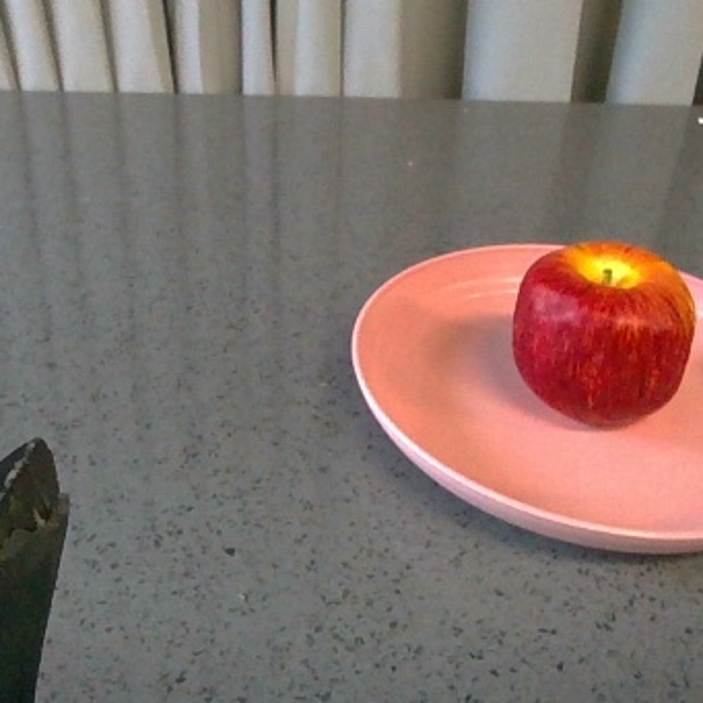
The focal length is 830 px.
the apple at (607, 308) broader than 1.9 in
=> Yep
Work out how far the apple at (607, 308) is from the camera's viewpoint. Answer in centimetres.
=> The depth is 30.4 cm.
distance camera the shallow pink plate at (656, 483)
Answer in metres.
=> Roughly 0.314 m from the viewpoint.
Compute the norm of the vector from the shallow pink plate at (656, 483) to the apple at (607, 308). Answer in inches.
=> approx 2.8 in
